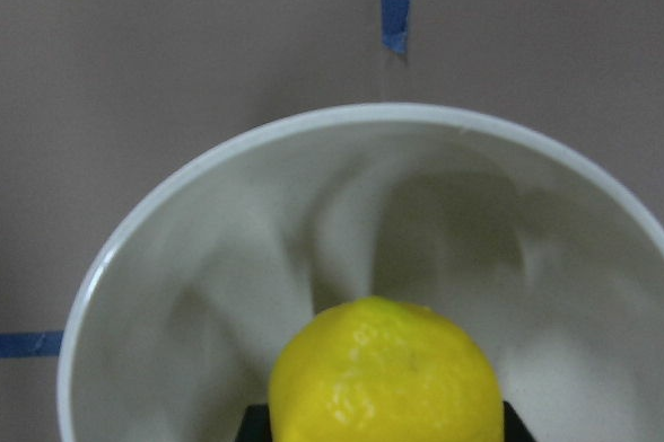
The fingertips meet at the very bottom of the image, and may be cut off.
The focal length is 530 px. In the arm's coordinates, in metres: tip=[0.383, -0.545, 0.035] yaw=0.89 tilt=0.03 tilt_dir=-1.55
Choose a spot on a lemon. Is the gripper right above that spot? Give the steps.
Lemon: pixel (386, 406)
Spot straight below the gripper: (376, 428)
Gap right in the picture ≈ 0.001 m
Gap up in the picture ≈ 0.020 m
Picture right, in the arm's axes = (cos(yaw), sin(yaw)) = (cos(0.89), sin(0.89)) = (0.629, 0.777)
Picture up, in the arm's axes = (-sin(yaw), cos(yaw)) = (-0.777, 0.629)
Move = gap right × picture right + gap up × picture up = 0.001 × (0.629, 0.777) + 0.020 × (-0.777, 0.629) = (-0.015, 0.013) m
New position = tip + move = (0.383, -0.545) + (-0.015, 0.013) = (0.368, -0.532) m
Length of the move = √((-0.015)² + 0.013²) = 0.01985 m
Lined up (within 0.02 m)? 0.01985 < 0.02, so yes
